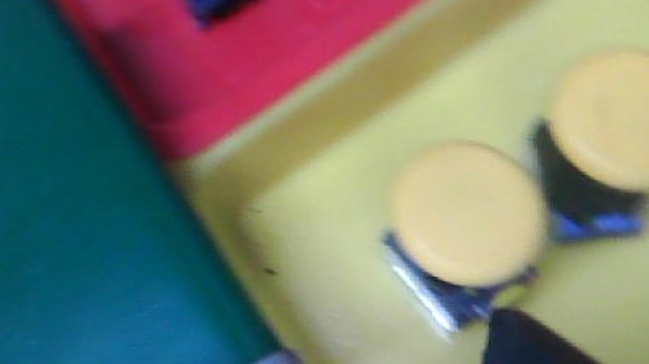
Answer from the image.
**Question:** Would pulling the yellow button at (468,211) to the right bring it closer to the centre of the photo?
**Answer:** no

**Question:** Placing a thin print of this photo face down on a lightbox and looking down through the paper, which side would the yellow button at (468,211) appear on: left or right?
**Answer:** left

